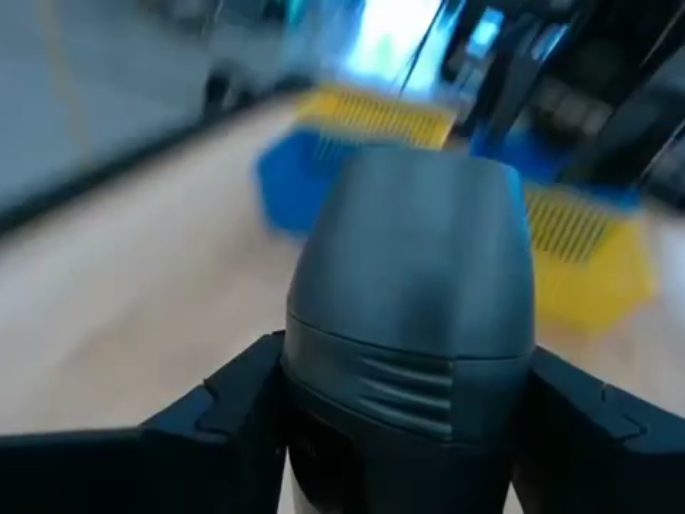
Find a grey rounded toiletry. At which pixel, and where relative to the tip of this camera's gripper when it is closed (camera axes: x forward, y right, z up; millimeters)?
(407, 271), offset (-34, 0, 18)

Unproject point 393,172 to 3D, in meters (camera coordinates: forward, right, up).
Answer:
(0.081, 0.009, 0.015)

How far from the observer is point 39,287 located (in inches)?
12.72

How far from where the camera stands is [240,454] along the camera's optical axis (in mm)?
67

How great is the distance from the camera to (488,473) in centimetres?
7.4

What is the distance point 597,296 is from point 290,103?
1.798 ft

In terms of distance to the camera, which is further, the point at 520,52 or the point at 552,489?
the point at 520,52

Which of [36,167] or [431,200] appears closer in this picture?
[431,200]

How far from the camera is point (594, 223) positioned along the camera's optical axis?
348mm

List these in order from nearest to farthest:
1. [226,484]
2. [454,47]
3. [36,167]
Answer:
[226,484] → [454,47] → [36,167]

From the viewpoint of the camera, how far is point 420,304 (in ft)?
0.24

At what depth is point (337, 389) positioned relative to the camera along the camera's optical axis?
0.07 m

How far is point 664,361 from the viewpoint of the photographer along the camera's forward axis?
13.51 inches

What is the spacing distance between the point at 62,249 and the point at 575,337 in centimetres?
40.6

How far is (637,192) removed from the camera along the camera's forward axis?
0.917 feet

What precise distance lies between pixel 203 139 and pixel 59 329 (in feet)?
1.10

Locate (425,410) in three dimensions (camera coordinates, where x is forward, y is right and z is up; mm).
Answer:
(71, 13, -24)

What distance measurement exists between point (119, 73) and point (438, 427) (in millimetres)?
3916
